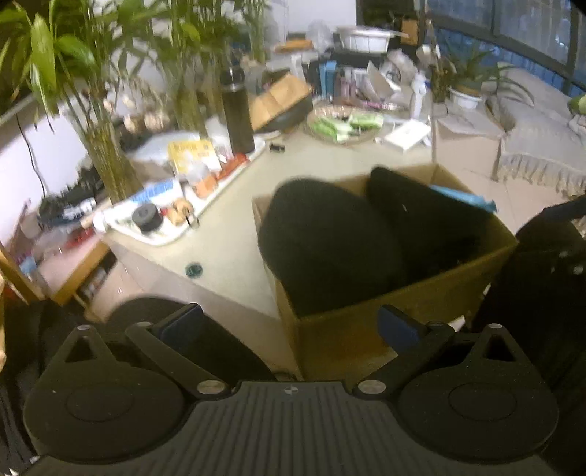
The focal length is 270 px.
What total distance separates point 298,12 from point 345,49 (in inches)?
27.56

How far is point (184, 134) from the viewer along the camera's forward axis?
61.0cm

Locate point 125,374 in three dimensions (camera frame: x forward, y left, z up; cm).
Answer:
(5.7, 4.5, -3.5)

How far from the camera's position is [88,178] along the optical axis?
606 mm

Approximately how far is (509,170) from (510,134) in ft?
0.696

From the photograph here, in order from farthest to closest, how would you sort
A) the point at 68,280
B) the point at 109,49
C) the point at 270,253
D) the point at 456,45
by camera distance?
the point at 456,45
the point at 68,280
the point at 109,49
the point at 270,253

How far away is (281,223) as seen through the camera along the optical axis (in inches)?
7.22

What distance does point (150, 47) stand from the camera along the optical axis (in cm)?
43.1

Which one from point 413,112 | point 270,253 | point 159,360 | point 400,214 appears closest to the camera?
point 159,360

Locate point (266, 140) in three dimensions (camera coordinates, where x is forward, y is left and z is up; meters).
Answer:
(0.719, 0.068, 0.288)

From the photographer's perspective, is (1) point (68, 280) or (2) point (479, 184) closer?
(1) point (68, 280)

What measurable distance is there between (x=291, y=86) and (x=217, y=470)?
0.791 meters

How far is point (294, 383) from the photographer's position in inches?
2.43

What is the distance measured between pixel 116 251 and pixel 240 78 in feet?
1.548

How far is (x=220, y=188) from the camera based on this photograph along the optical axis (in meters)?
0.557

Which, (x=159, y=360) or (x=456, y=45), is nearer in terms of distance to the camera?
(x=159, y=360)

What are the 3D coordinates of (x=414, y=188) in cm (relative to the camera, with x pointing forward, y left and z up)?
(22.9, -11.4, 5.1)

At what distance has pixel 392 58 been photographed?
101.8 cm

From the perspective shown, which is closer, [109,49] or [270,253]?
[270,253]

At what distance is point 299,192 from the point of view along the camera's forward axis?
20.9 centimetres

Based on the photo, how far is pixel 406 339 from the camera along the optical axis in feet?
0.321

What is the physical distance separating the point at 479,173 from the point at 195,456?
1.721m

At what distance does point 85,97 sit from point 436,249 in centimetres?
59.4
